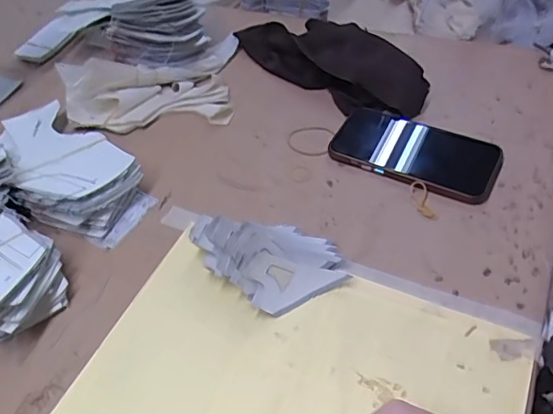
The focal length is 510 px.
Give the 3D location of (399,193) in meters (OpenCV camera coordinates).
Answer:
(0.120, -0.013, 0.492)

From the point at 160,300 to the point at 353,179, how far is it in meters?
0.220

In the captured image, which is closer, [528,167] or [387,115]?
[528,167]

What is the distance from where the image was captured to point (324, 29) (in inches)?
24.49

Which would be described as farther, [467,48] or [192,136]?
[467,48]

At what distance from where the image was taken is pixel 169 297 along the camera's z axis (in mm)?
437

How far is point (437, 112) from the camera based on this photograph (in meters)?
0.545

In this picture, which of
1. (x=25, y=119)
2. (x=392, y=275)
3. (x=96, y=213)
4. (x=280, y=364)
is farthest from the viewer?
(x=25, y=119)

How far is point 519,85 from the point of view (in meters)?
0.557

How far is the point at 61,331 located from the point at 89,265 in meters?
0.063

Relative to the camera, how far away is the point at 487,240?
1.451 ft

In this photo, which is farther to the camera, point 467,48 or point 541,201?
point 467,48

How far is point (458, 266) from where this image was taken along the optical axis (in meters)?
0.430

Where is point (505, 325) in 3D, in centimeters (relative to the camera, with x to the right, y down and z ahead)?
(17.8, 9.2, 39.4)

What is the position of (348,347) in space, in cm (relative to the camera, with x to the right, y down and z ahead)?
(5.6, 11.0, 39.7)

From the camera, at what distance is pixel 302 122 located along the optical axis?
0.566m

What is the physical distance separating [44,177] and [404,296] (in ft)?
1.160

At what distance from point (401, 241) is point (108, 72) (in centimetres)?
38.0

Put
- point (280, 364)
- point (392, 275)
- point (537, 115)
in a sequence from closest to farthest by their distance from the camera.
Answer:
1. point (280, 364)
2. point (392, 275)
3. point (537, 115)

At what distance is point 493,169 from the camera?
0.490m

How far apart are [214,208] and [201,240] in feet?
0.251

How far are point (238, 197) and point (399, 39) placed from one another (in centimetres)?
32.8

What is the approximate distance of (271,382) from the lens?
1.263 ft
